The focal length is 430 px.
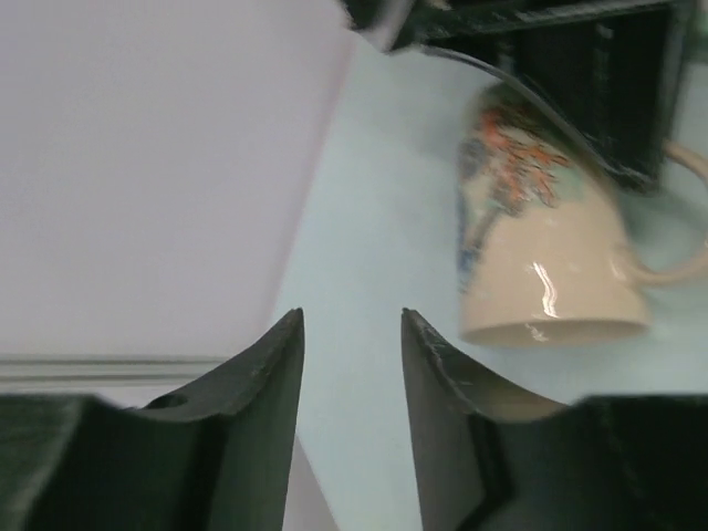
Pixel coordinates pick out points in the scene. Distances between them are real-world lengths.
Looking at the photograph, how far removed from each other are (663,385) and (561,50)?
172mm

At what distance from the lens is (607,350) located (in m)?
0.24

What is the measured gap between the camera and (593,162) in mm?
212

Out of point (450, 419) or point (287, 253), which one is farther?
point (287, 253)

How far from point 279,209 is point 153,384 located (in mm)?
312

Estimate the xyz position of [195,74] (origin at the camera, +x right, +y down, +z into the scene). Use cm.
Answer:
(-18.4, -22.0, 48.7)

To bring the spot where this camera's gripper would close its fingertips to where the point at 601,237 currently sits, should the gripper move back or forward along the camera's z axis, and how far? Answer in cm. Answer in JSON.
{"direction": "forward", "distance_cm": 5.0}

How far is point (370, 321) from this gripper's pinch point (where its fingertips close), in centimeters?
30.8

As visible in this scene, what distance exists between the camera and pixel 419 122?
0.42 meters

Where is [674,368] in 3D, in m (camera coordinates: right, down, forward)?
(0.159, 0.050, 0.215)

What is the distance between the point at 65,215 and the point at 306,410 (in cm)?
37.2

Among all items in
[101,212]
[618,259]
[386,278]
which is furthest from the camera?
[101,212]

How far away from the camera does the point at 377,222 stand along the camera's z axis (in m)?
0.46

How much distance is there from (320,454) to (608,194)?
43.5 centimetres

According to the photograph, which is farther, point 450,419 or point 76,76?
point 76,76

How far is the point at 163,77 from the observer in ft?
1.56

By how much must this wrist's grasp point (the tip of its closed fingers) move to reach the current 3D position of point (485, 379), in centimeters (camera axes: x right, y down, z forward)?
(2.7, 0.5, -6.3)

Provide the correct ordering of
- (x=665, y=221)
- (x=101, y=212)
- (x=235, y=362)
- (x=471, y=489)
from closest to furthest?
1. (x=471, y=489)
2. (x=235, y=362)
3. (x=665, y=221)
4. (x=101, y=212)

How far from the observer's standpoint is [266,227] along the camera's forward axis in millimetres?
609

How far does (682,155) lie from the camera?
0.617ft

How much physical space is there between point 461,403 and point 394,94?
44.6 cm

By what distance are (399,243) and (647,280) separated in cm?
25.0

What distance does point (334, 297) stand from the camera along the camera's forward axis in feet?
1.73

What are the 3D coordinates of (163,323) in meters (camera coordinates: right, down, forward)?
(-0.275, 0.077, 0.609)

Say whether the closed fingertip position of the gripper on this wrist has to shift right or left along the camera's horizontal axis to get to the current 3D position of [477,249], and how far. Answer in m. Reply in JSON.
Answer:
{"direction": "right", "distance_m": 0.063}

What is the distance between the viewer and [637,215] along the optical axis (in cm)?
23.9
